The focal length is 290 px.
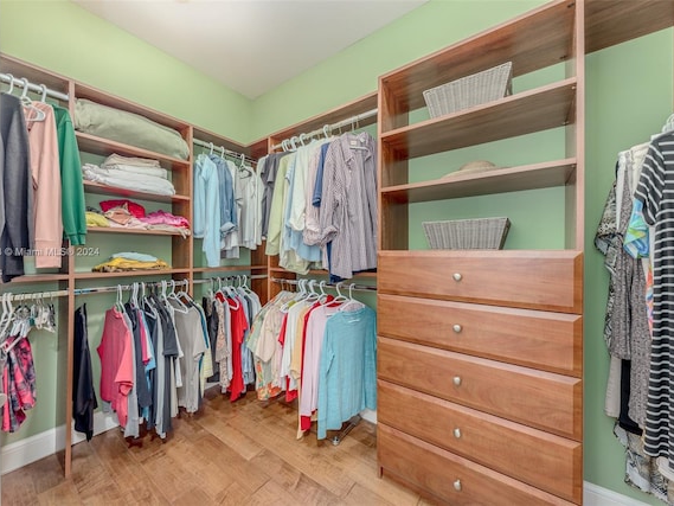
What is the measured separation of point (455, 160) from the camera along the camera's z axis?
1.76m

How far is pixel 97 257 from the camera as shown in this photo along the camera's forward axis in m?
1.87

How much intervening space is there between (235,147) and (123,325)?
162cm

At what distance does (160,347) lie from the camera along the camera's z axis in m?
1.76

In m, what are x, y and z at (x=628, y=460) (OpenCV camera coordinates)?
(1.24, 0.88, 1.27)

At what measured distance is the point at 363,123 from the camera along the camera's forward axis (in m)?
1.99

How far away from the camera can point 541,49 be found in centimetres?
138

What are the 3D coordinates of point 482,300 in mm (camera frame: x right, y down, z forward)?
(604, 197, 1220)

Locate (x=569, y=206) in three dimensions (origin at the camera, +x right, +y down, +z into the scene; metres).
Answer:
(1.04, -0.21, 1.33)

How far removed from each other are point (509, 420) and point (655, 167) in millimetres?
1045

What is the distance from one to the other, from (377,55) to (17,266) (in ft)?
7.95

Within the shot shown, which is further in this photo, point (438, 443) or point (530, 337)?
point (438, 443)

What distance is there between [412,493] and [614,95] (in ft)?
6.99

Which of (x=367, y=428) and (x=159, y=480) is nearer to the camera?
(x=159, y=480)

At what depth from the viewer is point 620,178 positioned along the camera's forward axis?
119cm

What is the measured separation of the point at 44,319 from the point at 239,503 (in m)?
1.42

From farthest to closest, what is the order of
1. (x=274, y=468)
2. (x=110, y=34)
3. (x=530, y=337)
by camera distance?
(x=110, y=34) > (x=274, y=468) > (x=530, y=337)

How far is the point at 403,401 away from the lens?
1421 mm

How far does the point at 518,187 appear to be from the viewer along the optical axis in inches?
59.8

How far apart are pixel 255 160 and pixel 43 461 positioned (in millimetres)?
2553

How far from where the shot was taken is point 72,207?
1.47 m

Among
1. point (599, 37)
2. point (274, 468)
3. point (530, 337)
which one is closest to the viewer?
point (530, 337)

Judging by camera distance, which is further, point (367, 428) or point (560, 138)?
point (367, 428)
